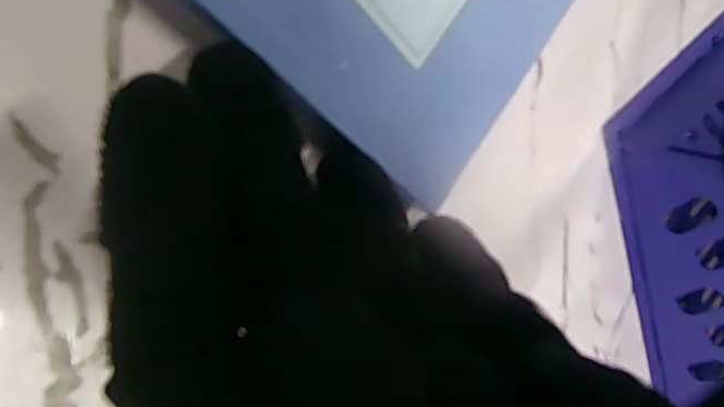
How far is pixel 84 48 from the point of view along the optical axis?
0.117 meters

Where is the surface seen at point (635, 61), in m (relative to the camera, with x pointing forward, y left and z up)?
(0.237, -0.114, 0.059)

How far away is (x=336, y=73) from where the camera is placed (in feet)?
0.452

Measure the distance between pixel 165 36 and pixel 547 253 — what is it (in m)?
0.154

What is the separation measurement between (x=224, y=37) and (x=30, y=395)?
0.077 m

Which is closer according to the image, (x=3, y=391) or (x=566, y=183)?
(x=3, y=391)

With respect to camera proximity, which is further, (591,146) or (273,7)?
(591,146)

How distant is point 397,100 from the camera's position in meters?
0.148

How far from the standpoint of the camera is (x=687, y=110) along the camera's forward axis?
8.74 inches

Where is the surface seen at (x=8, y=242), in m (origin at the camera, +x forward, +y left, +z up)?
(0.117, 0.061, -0.006)

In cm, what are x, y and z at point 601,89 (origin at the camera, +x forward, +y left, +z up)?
(22.6, -9.4, 4.5)

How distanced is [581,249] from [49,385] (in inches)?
7.23

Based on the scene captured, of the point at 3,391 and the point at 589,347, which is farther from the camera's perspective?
the point at 589,347

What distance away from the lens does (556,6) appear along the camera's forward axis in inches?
6.77

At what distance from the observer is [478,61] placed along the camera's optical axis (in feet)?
0.525

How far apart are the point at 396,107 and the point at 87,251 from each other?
7.2 cm

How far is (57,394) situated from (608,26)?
0.206 m

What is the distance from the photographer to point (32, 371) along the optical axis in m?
0.124

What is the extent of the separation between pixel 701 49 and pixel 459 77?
6.15 inches

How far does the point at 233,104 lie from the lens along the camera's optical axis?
0.366 ft

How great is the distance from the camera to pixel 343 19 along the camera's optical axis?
0.444ft
